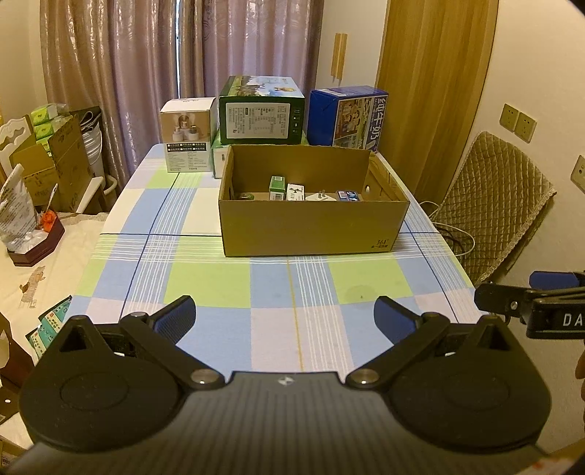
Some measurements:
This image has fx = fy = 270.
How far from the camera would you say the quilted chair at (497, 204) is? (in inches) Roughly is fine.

The quilted chair at (497, 204) sits about 30 in away.

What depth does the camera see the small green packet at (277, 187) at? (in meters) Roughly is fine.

It's roughly 0.53 m from the lens.

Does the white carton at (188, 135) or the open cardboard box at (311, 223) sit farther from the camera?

The more distant is the white carton.

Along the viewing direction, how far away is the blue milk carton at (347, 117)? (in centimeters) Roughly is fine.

Approximately 67 cm.

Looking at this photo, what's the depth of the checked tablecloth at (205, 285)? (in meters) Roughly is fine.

That's 0.45 m.

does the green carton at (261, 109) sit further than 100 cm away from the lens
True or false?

false

